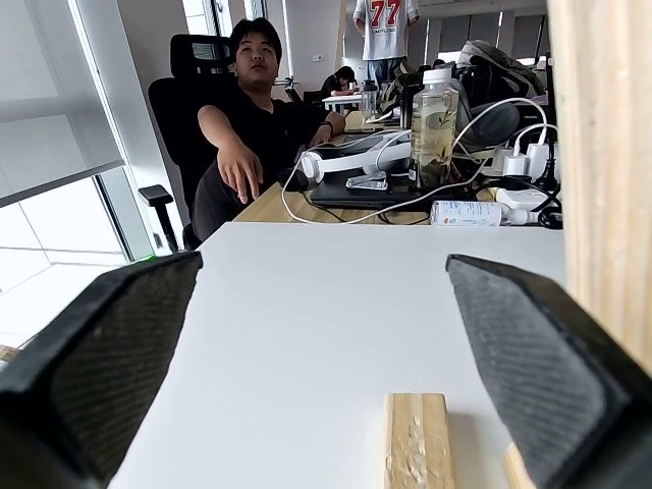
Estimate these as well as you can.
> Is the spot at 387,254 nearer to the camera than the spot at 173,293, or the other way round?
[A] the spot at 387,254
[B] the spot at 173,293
B
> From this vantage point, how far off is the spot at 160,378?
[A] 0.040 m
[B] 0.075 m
B
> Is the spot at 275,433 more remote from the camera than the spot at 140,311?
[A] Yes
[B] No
A
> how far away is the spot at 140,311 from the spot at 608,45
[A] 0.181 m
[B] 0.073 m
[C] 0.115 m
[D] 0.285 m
C
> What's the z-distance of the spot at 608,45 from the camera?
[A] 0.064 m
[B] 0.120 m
A
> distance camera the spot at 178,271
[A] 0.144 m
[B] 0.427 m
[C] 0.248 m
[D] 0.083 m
D
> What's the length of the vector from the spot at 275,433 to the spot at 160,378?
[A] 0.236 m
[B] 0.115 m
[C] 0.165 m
C
